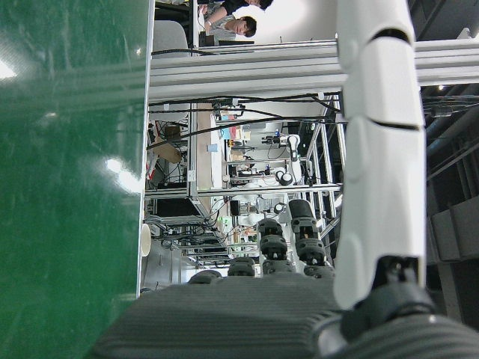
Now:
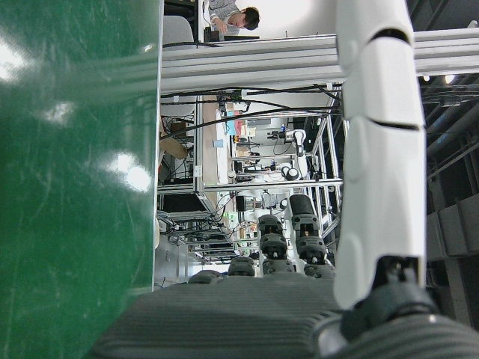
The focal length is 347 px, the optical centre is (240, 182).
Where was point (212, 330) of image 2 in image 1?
on the gripper
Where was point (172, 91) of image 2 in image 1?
[162, 99]
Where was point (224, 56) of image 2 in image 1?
[217, 64]
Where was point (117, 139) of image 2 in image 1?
[105, 151]
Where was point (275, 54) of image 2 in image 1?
[267, 63]
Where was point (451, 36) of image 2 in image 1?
[442, 47]
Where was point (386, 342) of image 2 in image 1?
on the gripper
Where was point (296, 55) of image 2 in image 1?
[288, 64]
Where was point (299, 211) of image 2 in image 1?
moved
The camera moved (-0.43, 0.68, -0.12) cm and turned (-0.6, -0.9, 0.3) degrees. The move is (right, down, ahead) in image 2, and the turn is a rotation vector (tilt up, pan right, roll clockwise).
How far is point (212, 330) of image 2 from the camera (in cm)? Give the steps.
Match in image 1: it moves with the camera, so can't triangulate
Depth: about 9.0 cm
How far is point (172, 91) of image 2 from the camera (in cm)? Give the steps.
Match in image 1: (162, 99)
Lens distortion: small
With the camera's turn undone = (162, 99) rotated by (0.6, 0.9, -0.3) degrees = (167, 96)
Disparity in x = 167 - 172 = -5 px, too small to triangulate
Depth: about 54.2 cm
